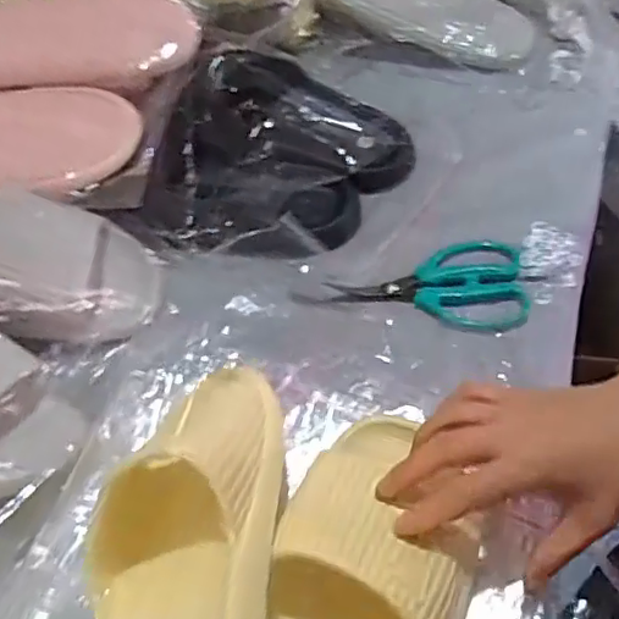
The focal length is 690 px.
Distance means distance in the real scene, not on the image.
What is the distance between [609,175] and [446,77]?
0.849 ft

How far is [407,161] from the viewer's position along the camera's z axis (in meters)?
0.612

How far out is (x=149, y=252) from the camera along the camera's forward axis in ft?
1.908

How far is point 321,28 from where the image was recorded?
2.359 ft

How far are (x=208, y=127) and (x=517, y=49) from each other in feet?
1.108

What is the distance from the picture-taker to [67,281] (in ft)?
1.763

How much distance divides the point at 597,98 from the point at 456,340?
34.6cm

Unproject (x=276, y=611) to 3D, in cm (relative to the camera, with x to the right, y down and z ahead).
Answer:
(-1.4, 15.6, 38.0)

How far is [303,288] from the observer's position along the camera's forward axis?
543 millimetres

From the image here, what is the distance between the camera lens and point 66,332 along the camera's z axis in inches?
20.07

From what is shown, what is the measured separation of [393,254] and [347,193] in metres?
0.073

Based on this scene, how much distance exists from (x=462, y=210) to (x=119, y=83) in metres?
0.318

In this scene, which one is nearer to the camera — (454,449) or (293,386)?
(454,449)

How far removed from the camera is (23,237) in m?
0.532

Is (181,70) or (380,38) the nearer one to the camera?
(181,70)

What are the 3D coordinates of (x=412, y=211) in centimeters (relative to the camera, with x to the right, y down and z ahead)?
(9.2, -8.7, 58.7)

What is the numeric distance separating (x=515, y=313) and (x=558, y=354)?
0.154ft

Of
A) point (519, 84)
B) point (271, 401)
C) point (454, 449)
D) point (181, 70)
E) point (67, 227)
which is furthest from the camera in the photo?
point (519, 84)

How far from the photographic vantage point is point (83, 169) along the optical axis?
54.5 cm

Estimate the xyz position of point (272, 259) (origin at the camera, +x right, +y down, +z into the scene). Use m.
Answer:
(-0.027, -0.043, 0.571)

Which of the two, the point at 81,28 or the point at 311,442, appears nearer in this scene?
the point at 311,442

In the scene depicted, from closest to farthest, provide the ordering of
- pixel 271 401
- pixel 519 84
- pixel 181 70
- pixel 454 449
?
pixel 454 449, pixel 271 401, pixel 181 70, pixel 519 84

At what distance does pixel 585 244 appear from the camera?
535mm
